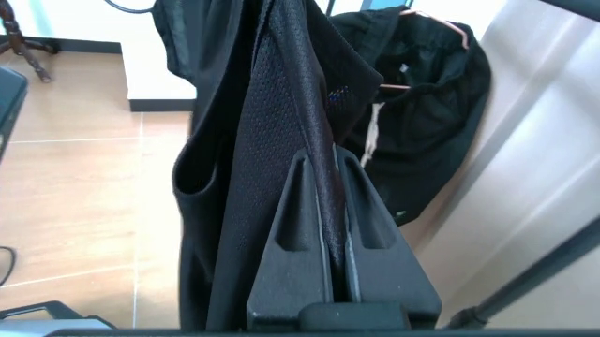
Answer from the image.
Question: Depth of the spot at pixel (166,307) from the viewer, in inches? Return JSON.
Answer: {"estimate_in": 39.8}

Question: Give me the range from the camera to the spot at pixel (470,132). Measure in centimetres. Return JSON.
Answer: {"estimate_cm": 62.8}

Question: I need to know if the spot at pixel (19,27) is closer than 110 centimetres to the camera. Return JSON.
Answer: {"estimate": false}

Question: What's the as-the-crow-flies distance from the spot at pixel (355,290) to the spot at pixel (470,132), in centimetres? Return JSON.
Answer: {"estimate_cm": 66.2}

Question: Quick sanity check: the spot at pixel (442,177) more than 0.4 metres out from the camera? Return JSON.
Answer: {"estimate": true}

